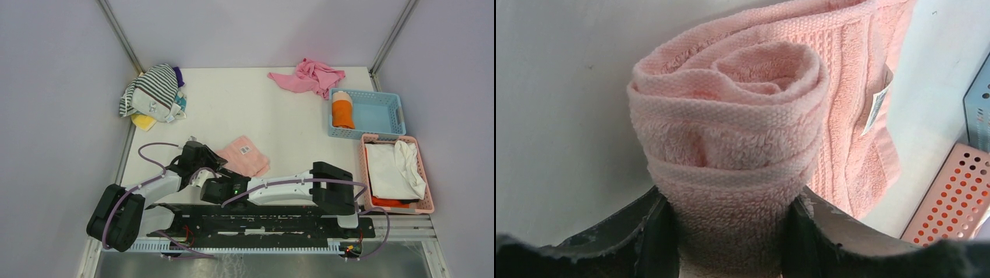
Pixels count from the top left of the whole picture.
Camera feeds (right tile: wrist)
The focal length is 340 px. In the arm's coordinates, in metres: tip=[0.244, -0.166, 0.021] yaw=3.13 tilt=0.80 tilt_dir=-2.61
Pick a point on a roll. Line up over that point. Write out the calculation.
Roll: at (734, 122)
Going straight down, the gripper lands at: (707, 158)
Offset right in the picture: about -0.026 m, after correcting for the viewing angle (in raw pixels, the point is right of the landing spot)
Offset up in the picture: about 0.046 m
Picture right, in the arm's axes = (cos(yaw), sin(yaw)) = (cos(3.13), sin(3.13)) = (-1.000, 0.012)
Picture up, in the arm's axes = (-sin(yaw), cos(yaw)) = (-0.012, -1.000)
Move = offset right * picture right + offset up * picture up = -0.026 * (-1.000, 0.012) + 0.046 * (-0.012, -1.000) = (0.025, -0.046) m
Target = tip + move = (0.244, -0.166) + (0.025, -0.046) = (0.269, -0.212) m
Length of the move = sqrt(0.025^2 + (-0.046)^2) = 0.052 m
Lined up to begin with (within 0.02 m)? 0.052 >= 0.02, so no
